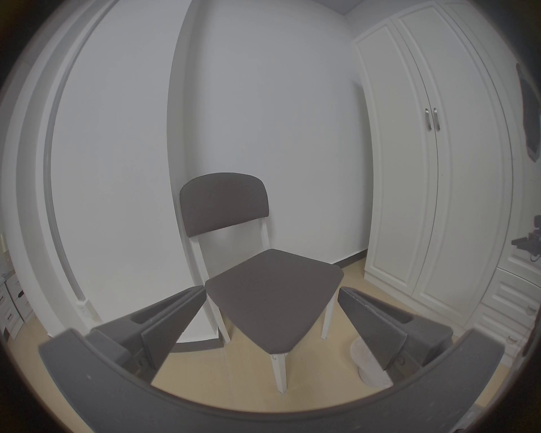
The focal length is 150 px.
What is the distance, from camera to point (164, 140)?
0.359 m

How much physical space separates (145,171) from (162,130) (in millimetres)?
141

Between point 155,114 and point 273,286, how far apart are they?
0.674m

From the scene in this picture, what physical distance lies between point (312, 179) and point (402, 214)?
58.1 cm

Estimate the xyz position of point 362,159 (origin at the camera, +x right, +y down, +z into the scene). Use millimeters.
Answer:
(738, -456, 996)

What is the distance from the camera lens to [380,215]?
0.787 meters

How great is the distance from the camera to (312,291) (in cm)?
39.3

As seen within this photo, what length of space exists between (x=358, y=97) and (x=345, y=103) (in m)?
0.220

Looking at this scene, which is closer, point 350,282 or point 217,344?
point 217,344

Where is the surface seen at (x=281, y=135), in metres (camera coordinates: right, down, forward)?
(0.066, -0.458, 0.756)

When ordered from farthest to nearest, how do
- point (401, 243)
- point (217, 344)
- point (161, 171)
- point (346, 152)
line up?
1. point (346, 152)
2. point (401, 243)
3. point (217, 344)
4. point (161, 171)

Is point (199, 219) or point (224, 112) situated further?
point (224, 112)

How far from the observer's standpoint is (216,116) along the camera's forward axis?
2.048ft

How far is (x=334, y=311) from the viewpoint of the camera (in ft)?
2.435

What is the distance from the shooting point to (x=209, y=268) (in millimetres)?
761

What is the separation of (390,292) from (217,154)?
1.364m

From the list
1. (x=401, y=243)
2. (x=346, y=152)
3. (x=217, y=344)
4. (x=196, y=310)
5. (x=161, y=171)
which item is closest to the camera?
(x=196, y=310)

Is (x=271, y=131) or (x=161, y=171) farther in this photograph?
(x=271, y=131)

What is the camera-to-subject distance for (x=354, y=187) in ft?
3.323

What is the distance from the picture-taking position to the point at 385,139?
0.651 meters

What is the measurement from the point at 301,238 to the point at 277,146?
0.587 meters

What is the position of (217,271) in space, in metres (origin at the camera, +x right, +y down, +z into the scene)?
(-0.304, 0.316, 0.783)

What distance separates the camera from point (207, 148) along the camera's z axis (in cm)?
64.7
